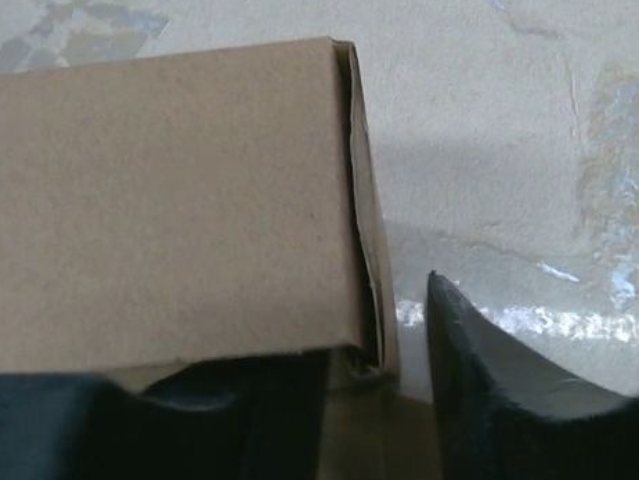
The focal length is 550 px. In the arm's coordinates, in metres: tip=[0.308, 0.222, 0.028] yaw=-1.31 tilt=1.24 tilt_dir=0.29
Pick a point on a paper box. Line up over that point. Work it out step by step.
Paper box: at (136, 199)
Spot straight below the gripper: (376, 286)
Error right in the picture ≈ -0.026 m
Error up in the picture ≈ -0.008 m (measured in the arm's xy plane; from this camera angle, the point appears above the landing spot)
Picture right, in the arm's axes = (cos(yaw), sin(yaw)) = (cos(-1.31), sin(-1.31)) = (0.258, -0.966)
Picture up, in the arm's axes = (-sin(yaw), cos(yaw)) = (0.966, 0.258)
Move = error right × picture right + error up × picture up = -0.026 × (0.258, -0.966) + (-0.008) × (0.966, 0.258) = (-0.014, 0.023) m
New position = tip + move = (0.308, 0.222) + (-0.014, 0.023) = (0.294, 0.245) m
Distance to move = √((-0.014)² + 0.023²) = 0.027 m
Lined up before moving (within 0.02 m)? 0.027 ≥ 0.02, so no
